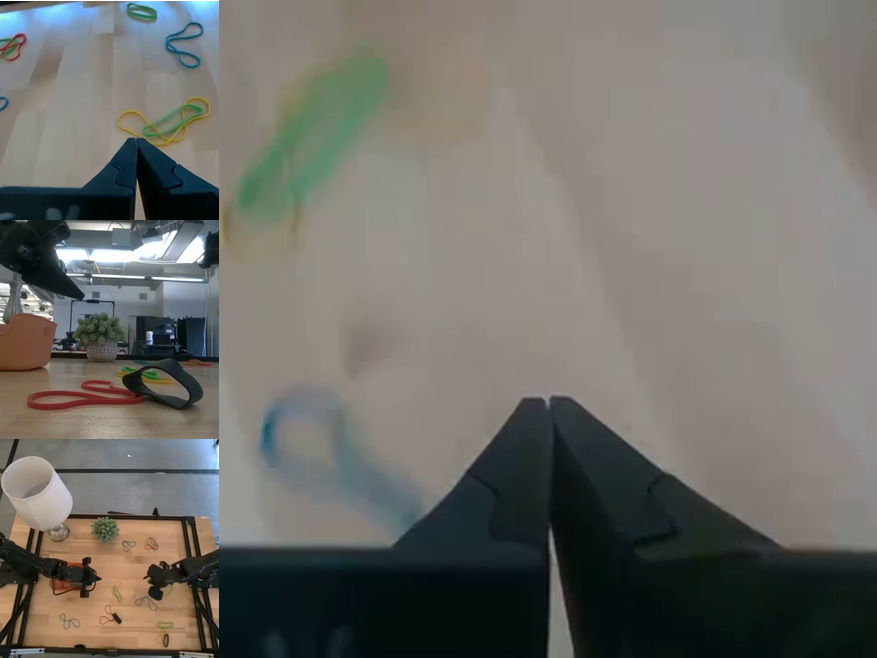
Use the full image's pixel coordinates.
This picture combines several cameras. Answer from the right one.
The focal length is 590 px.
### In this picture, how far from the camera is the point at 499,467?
2.9 inches

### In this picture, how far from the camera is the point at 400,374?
8.2 inches

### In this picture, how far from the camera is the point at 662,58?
8.7 inches

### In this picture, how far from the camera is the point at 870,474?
7.6 inches

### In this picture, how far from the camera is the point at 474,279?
8.3 inches

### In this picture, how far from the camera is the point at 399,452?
8.0 inches

